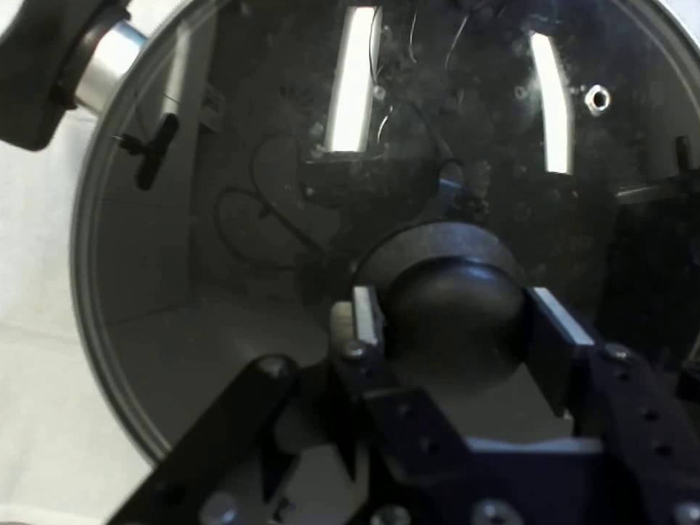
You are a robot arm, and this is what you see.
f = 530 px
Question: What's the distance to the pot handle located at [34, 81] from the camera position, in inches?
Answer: The camera is 7.2 in from the pot handle located at [34, 81].

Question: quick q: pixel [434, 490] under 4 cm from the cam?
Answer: no

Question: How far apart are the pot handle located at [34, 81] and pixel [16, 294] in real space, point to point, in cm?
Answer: ~16.9 cm

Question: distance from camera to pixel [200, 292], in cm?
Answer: Around 19.5 cm.

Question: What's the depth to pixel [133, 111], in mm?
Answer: Approximately 181 mm.

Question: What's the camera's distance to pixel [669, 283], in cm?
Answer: Looks like 19.4 cm.

